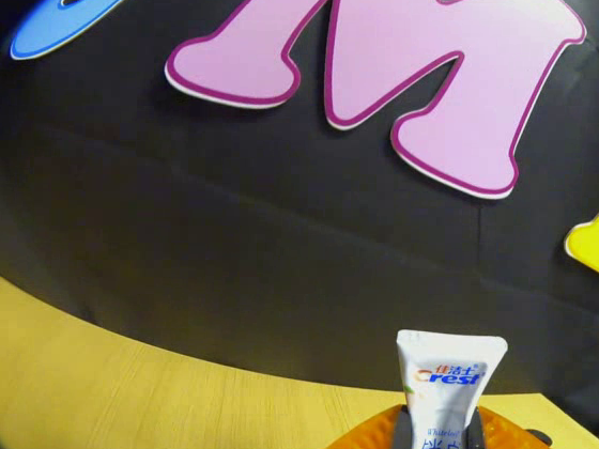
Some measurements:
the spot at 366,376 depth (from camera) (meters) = 0.396
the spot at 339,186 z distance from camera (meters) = 0.308
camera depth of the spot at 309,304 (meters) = 0.354
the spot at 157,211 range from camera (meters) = 0.314
